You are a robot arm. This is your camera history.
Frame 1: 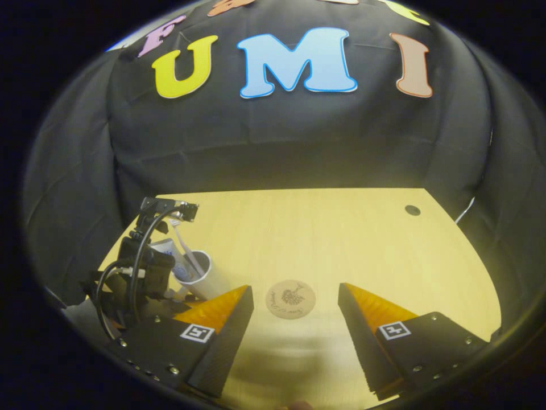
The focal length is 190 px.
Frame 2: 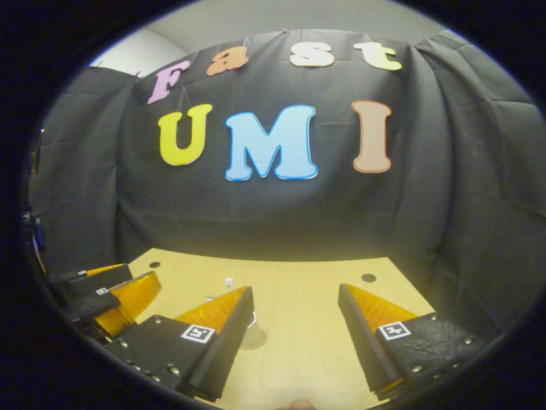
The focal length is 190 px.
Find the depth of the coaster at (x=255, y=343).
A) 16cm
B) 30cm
B
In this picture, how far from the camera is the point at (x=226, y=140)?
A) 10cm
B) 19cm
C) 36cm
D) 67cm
D
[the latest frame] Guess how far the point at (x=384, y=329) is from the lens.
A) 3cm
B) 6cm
B
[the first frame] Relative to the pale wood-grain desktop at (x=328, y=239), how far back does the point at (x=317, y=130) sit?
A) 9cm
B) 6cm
A
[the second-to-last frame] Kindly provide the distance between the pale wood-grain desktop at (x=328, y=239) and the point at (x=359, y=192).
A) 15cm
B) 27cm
B
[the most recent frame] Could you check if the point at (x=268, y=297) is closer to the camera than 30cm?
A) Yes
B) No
B
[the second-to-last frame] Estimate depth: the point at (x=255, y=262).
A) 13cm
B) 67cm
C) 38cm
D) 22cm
C
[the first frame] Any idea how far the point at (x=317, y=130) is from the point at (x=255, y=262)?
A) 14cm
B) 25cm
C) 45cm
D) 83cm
C
